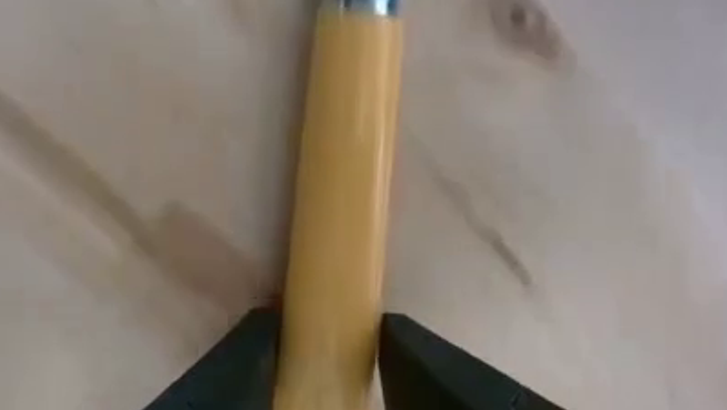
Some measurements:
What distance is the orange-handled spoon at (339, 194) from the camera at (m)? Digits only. 0.094
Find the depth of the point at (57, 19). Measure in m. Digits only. 0.085
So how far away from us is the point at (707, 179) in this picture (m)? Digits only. 0.116
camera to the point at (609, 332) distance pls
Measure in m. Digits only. 0.120
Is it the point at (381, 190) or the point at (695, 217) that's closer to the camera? point at (381, 190)
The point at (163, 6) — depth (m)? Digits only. 0.088
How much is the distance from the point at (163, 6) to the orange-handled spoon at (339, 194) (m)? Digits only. 0.039
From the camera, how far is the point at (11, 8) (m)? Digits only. 0.084
